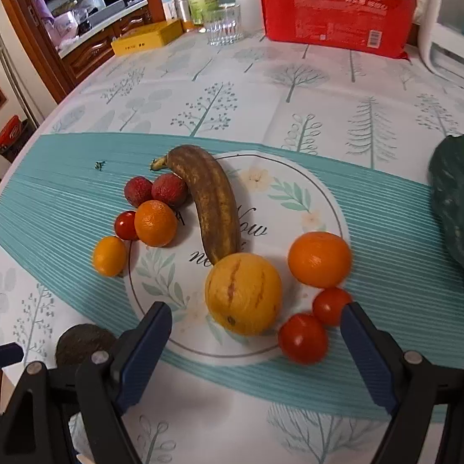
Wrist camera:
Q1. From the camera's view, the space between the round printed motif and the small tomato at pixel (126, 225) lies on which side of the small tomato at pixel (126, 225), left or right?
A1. right

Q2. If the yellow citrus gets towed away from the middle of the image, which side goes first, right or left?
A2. left

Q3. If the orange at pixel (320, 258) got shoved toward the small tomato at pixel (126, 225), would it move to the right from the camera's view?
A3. no

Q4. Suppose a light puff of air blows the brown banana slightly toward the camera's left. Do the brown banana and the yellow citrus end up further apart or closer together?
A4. closer together

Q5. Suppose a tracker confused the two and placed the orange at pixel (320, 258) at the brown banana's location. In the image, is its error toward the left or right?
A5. left

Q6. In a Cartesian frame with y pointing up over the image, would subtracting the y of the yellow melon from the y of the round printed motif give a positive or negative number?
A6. positive

